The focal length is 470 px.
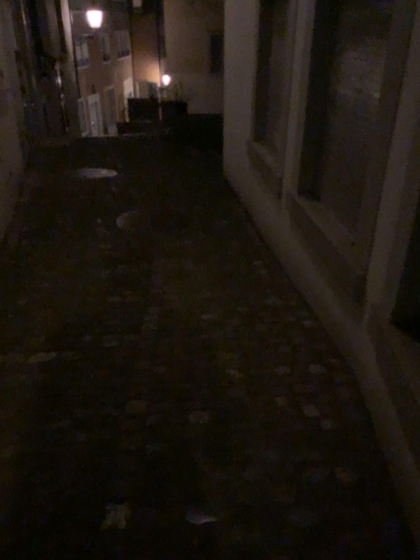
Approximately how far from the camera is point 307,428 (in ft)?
6.12

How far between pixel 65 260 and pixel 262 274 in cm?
146

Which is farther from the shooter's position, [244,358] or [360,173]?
[244,358]

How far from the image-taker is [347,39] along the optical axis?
2.26 metres

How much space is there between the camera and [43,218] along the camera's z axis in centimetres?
448

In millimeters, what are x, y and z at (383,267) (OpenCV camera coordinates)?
(658, -49, 1788)

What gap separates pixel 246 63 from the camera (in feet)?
13.6

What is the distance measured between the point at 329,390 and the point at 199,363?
2.04 ft

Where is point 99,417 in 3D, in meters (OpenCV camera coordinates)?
(-0.46, 0.57, 1.95)

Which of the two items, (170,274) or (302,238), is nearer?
(302,238)

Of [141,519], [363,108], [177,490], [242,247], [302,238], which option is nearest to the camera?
[141,519]

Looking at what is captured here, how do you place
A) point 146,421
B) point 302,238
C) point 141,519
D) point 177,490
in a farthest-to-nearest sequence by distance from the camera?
1. point 302,238
2. point 146,421
3. point 177,490
4. point 141,519

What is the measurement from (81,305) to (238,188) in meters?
2.48

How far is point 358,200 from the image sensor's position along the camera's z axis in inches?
86.9

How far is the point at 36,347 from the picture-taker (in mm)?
2424

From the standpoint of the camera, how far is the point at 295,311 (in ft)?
9.02

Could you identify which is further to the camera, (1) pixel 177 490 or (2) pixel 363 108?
(2) pixel 363 108

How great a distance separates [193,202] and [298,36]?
2.39 meters

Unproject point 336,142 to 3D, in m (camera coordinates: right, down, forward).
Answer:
(0.67, -0.74, 2.51)

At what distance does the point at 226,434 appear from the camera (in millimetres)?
1838

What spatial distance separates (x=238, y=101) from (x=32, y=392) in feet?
10.7

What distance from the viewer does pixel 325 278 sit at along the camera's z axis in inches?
101

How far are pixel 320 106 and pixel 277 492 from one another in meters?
2.07
